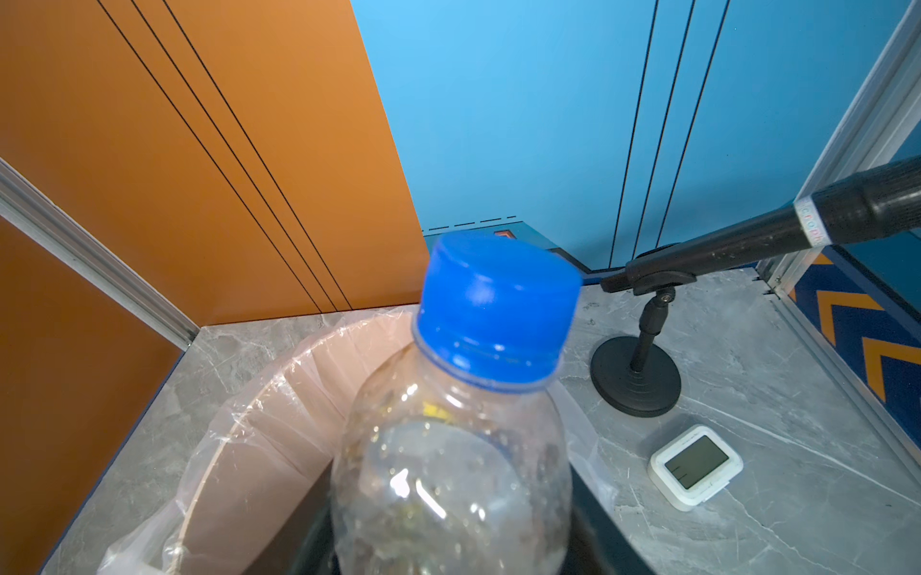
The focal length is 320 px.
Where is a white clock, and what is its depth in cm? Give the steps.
Pixel: (695, 465)
Edges: (661, 491), (725, 442)
Span in the image = √((725 - 661)² + (491 - 442)²) = 81 px
True span ≈ 9.2 cm
Distance = focal length · true span / span in the image = 320 · 9.2 / 81 = 36.3 cm
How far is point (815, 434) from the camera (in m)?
0.39
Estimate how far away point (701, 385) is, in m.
0.45
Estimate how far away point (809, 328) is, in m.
0.51
